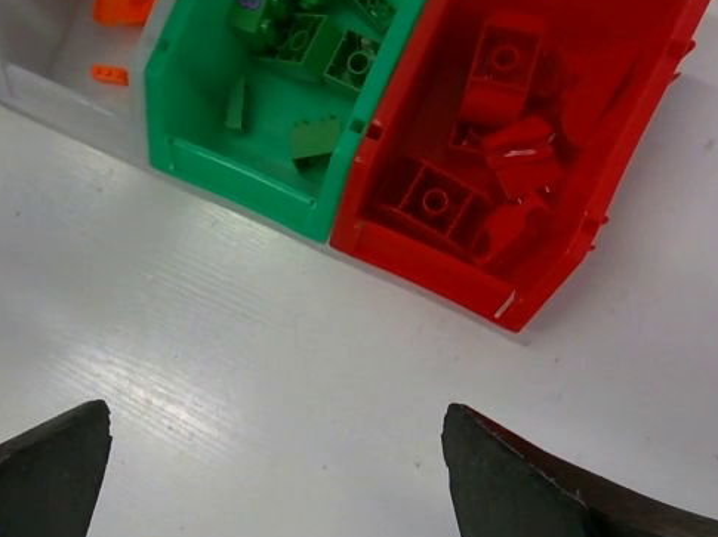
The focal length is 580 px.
(1) For alignment with the white bin located at (x=40, y=42), is a left correction of the hand required?
Solution: Yes
(2) After a 17 cm push forward along its pointing axis, is the end effector still shy of the white bin located at (x=40, y=42)?
Solution: Yes
